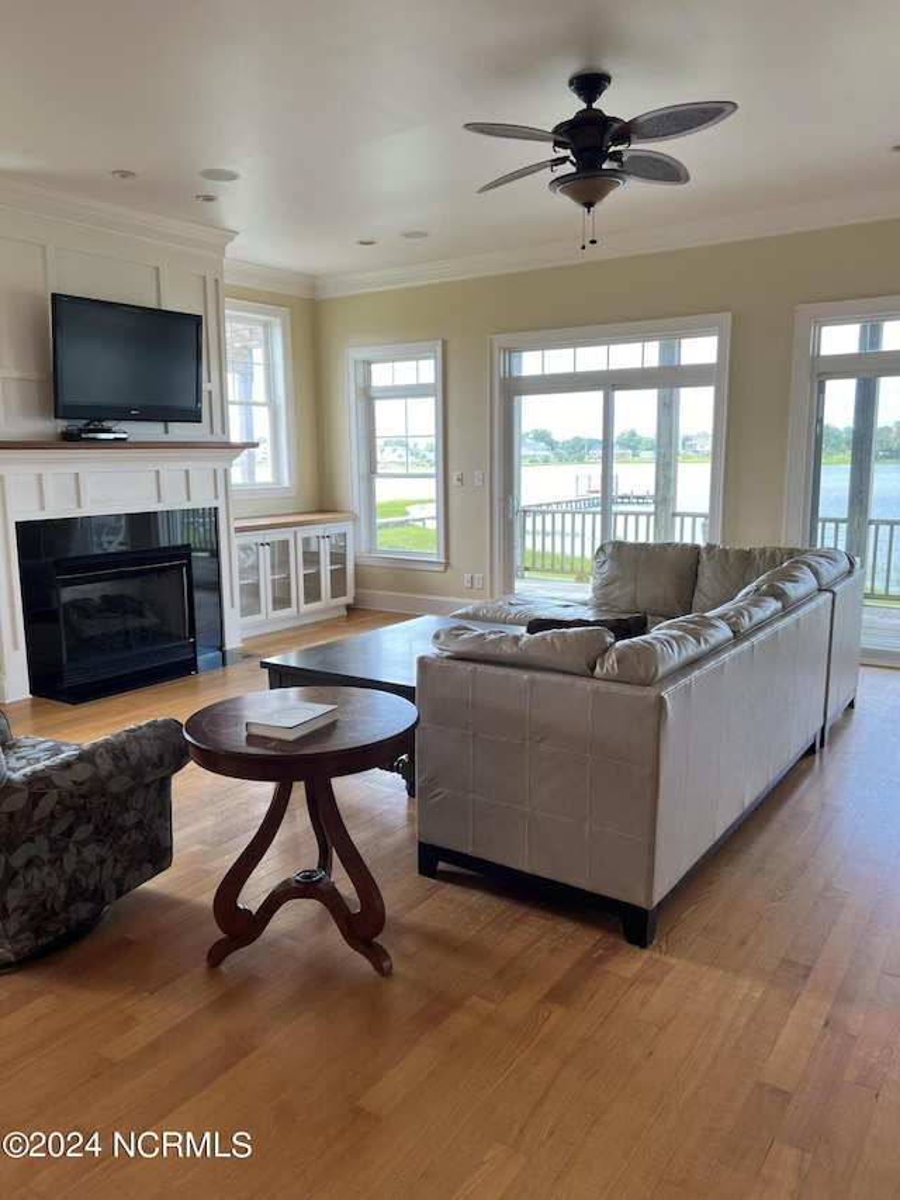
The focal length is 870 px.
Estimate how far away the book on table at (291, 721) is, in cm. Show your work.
Endpoints: (254, 737), (336, 705)
Real size: about 23.4 cm
Size in pixels = sqrt((336 - 254)^2 + (737 - 705)^2) = 88 px
Distance from the camera = focal length * real size / size in pixels = 870 * 23.4 / 88 = 231.3 cm
